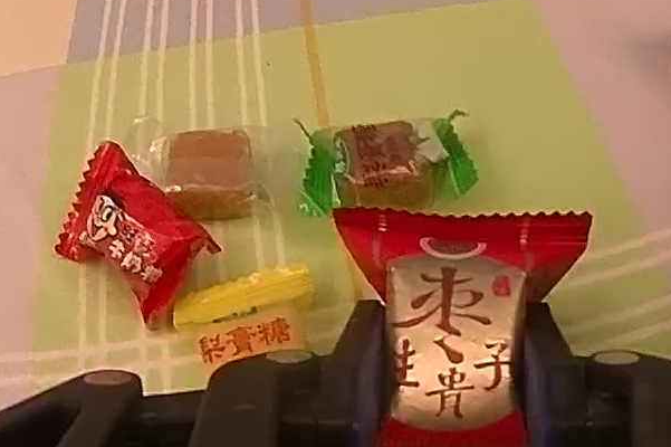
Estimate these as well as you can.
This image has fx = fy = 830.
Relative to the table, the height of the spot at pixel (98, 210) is 19 millimetres.
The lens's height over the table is 165 millimetres.
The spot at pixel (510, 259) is 40 millimetres above the table.
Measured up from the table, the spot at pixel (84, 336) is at 0 millimetres.
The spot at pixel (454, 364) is 39 millimetres above the table.
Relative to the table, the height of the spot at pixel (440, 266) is 40 millimetres.
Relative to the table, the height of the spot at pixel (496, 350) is 41 millimetres.
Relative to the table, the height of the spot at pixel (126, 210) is 21 millimetres.
